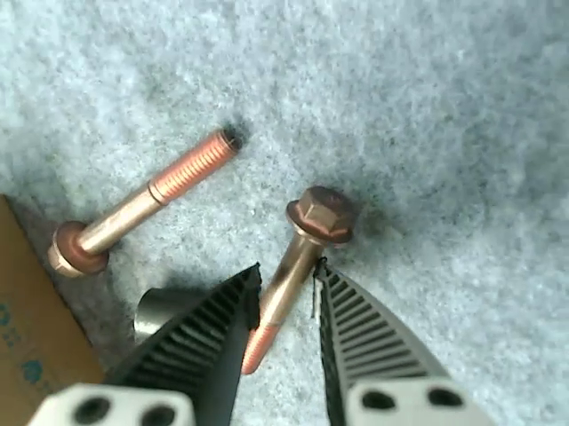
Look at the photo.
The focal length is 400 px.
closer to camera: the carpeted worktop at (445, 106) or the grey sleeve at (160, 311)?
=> carpeted worktop
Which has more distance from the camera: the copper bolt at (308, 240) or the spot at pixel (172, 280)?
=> spot at pixel (172, 280)
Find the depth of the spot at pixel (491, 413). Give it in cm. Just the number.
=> 13.4
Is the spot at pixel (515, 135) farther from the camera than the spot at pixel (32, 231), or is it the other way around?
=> spot at pixel (32, 231)
